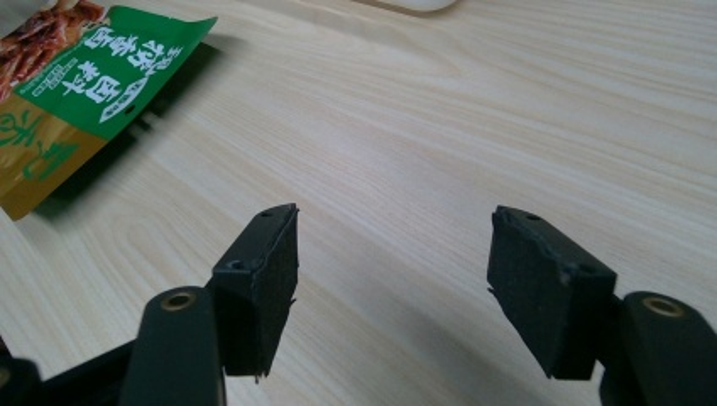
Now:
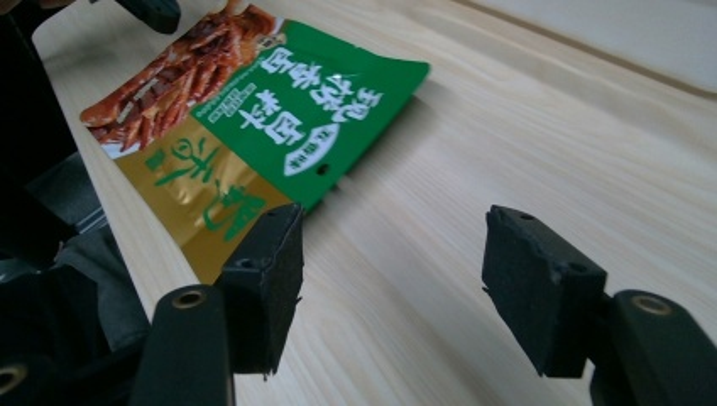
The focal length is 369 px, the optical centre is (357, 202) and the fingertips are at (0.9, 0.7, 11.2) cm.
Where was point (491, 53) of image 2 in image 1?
[279, 10]
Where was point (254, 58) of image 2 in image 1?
[78, 39]
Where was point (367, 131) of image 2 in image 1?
[167, 74]
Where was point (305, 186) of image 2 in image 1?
[113, 126]
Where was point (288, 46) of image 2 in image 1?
[111, 26]
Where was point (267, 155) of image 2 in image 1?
[87, 112]
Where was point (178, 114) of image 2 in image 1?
[1, 94]
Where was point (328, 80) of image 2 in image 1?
[144, 46]
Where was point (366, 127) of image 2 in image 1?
[167, 73]
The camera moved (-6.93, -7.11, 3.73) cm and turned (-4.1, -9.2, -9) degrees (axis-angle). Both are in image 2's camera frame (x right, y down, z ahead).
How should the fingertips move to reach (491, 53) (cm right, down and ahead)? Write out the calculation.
Match in image 1: (279, 10)
Lens distortion: small
With the camera's turn undone = (279, 10) rotated by (4.1, 9.2, 9) degrees = (371, -27)
Disparity in x = 371 - 491 = -120 px
Pixels from centre = 371 - 357 = 14 px
Depth = (focal length * move right - pixels from centre * move ahead) / disparity = (369 * (-6.93) - 14 * 3.73) / (-120) = (-2557.17 - 52.22) / (-120) = -2609.39 / (-120) = 21.7 cm
Right of the camera = (x - centre x) * depth / focal length = (491 - 357) * 21.7 / 369 = 7.9 cm
Down from the camera = (y - centre y) * depth / focal length = (53 - 202) * 21.7 / 369 = -8.8 cm
From the fingertips = (right, down, depth) - fingertips = (7.9, -8.8, 21.7) - (0.9, 0.7, 11.2) = (7.0, -9.5, 10.5) cm
Between the fingers? no
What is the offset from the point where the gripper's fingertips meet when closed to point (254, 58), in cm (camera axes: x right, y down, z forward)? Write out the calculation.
Match in image 1: (78, 39)
Lens distortion: small
With the camera's turn undone = (78, 39) rotated by (4.1, 9.2, 9) degrees = (181, -12)
Disparity in x = 181 - 254 = -73 px
Pixels from centre = 181 - 357 = -176 px
Depth = (focal length * move right - pixels from centre * move ahead) / disparity = (369 * (-6.93) - (-176) * 3.73) / (-73) = (-2557.17 - (-656.48)) / (-73) = -1900.69 / (-73) = 26.0 cm
Right of the camera = (x - centre x) * depth / focal length = (254 - 357) * 26.0 / 369 = -7.3 cm
Down from the camera = (y - centre y) * depth / focal length = (58 - 202) * 26.0 / 369 = -10.1 cm
From the fingertips = (right, down, depth) - fingertips = (-7.3, -10.1, 26.0) - (0.9, 0.7, 11.2) = (-8.2, -10.8, 14.8) cm
Between the fingers? no
